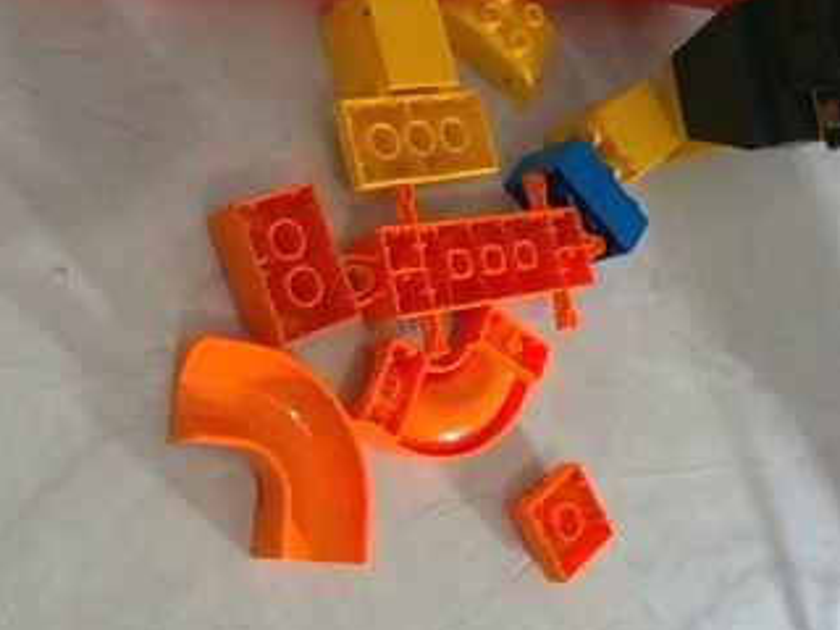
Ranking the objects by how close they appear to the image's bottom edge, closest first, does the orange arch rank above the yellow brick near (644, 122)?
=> yes
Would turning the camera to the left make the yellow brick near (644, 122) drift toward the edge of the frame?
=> yes
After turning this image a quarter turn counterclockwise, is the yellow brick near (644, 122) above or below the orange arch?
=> above
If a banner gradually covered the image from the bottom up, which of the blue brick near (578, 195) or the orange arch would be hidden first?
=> the orange arch
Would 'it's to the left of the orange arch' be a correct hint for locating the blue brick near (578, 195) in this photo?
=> no
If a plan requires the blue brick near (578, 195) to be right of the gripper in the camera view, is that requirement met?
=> yes
